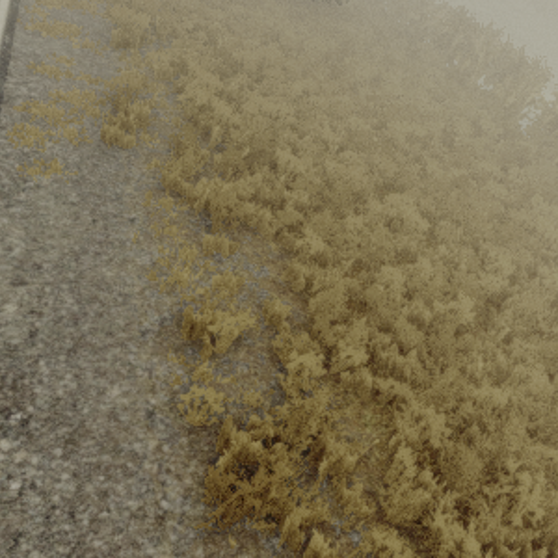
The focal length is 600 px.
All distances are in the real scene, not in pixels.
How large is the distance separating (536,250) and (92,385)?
8.12 m

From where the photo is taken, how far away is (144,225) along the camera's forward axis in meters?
8.02

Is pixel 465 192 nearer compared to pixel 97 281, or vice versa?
pixel 97 281

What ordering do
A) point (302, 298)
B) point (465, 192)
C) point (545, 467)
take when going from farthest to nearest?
point (465, 192), point (302, 298), point (545, 467)

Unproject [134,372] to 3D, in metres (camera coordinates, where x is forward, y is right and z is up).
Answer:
(6.21, -1.32, -0.84)

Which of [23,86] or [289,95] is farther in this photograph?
[289,95]

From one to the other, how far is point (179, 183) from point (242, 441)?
436 centimetres

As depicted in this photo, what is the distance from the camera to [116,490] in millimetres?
5293

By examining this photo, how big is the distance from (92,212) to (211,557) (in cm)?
451

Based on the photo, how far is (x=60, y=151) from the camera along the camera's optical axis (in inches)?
347

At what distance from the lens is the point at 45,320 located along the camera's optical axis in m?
6.41

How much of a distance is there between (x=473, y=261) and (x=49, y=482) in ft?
21.8

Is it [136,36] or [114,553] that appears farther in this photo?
[136,36]

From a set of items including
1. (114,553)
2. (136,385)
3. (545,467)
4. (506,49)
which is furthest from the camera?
(506,49)

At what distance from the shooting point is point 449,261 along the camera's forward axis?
9530mm

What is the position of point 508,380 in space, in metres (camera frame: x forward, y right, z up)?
(7.42, 2.92, -1.25)

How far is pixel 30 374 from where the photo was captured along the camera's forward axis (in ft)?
19.4

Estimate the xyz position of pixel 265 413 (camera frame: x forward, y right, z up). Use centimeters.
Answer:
(571, -7, -117)

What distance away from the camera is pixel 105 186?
844 centimetres

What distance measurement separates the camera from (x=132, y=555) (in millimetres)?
4955

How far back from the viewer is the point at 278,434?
595 centimetres

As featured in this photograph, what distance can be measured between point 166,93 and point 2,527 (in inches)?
323

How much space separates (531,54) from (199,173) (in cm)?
2877
